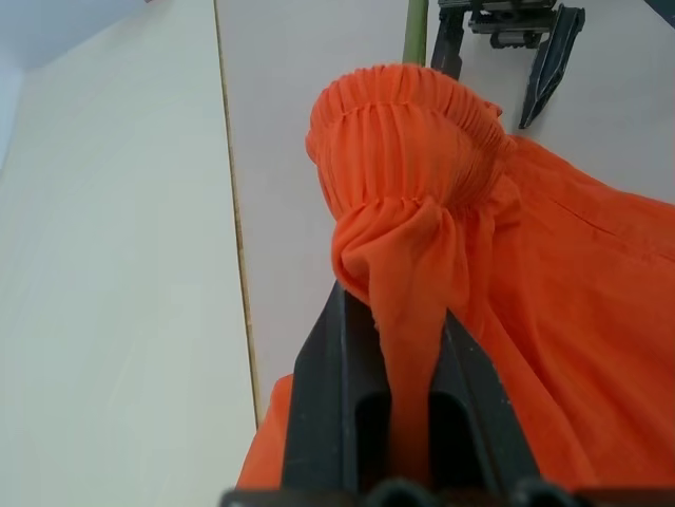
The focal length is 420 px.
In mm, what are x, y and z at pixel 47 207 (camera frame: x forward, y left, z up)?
(535, 377, 62)

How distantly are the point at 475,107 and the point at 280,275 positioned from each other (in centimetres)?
27.0

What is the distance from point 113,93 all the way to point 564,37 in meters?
0.572

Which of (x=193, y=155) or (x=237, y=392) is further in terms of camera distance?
(x=193, y=155)

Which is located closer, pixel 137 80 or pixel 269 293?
pixel 269 293

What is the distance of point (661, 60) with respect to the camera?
28.5 cm

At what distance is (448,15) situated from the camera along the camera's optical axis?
0.291 m

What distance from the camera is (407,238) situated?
68mm

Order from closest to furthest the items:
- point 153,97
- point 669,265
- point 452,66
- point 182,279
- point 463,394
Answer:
1. point 463,394
2. point 669,265
3. point 452,66
4. point 182,279
5. point 153,97

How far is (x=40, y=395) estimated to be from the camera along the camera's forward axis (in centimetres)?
39.4

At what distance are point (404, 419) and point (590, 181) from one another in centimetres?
23.9

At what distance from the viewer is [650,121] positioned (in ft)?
0.895

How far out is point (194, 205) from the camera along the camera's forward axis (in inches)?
16.42

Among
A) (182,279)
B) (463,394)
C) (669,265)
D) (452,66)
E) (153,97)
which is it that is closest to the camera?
(463,394)

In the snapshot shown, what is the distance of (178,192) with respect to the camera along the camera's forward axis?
0.435 metres

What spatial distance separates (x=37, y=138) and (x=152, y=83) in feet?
0.763

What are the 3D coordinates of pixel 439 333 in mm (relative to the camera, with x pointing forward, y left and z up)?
(67, -16, -13)

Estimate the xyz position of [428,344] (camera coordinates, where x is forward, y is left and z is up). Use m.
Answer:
(0.065, -0.014, -0.014)

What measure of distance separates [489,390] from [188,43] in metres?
0.625

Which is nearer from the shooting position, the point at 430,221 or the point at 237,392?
the point at 430,221

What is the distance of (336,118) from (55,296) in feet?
1.588

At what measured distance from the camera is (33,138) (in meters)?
0.635

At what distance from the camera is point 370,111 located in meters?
0.080
